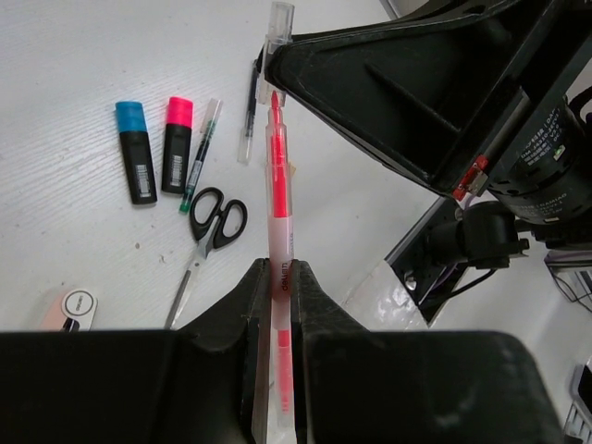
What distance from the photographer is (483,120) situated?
14.4 centimetres

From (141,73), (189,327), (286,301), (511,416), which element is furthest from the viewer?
(141,73)

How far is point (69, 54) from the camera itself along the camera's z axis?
357 mm

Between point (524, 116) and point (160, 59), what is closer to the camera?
point (524, 116)

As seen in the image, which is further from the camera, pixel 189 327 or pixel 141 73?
pixel 141 73

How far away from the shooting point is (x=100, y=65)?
14.53 inches

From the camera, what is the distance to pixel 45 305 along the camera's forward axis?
31.0cm

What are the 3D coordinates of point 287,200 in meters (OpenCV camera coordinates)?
(-0.004, -0.010, 0.133)

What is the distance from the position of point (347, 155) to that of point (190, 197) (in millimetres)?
240

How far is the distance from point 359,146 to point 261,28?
0.40m

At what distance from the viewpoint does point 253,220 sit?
16.80 inches

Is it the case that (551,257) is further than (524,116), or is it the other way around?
(551,257)

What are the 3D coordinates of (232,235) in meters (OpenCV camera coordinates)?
(-0.074, 0.009, 0.409)

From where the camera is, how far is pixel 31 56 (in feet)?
1.11

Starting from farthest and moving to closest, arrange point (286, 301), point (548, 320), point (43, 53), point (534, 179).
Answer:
1. point (548, 320)
2. point (43, 53)
3. point (534, 179)
4. point (286, 301)

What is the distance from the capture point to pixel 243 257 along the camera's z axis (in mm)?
412

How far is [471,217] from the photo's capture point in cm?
47.1

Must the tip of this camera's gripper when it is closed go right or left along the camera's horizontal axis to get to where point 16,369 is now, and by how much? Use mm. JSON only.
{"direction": "left", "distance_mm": 20}

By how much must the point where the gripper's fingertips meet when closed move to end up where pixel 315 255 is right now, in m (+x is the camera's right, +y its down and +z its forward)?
(0.028, 0.020, 0.312)

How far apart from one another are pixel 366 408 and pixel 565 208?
0.23 metres

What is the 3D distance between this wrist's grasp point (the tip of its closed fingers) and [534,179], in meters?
0.14

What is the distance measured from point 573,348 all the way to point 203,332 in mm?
907

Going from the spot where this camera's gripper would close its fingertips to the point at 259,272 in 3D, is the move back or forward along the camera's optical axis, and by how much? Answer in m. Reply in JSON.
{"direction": "back", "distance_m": 0.024}

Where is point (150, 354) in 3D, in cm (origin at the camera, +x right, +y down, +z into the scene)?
(-1.4, 1.2, 3.4)

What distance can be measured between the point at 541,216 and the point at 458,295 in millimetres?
400

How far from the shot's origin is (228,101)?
439 mm

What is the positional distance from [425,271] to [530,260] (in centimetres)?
31.2
